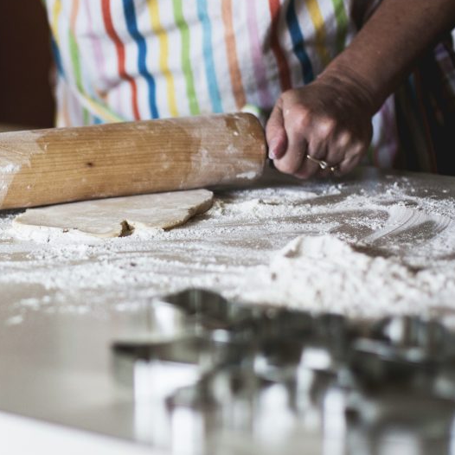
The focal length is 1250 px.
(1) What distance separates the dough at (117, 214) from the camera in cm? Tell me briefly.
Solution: 107 cm, roughly.
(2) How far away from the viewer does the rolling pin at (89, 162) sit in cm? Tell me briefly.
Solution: About 110 cm from the camera.
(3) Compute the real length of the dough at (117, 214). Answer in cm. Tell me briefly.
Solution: Looks like 17 cm.
